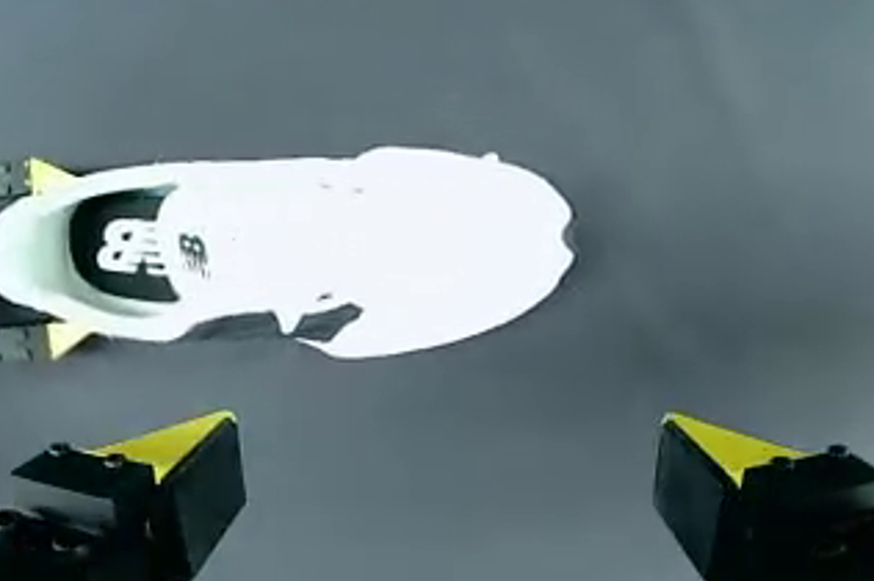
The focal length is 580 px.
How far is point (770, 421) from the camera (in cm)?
35.1
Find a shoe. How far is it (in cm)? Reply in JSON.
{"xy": [383, 253], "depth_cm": 25.6}
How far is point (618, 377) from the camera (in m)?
0.341
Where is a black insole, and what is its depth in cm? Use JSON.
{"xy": [112, 222], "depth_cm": 27.2}
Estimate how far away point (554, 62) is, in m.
0.340
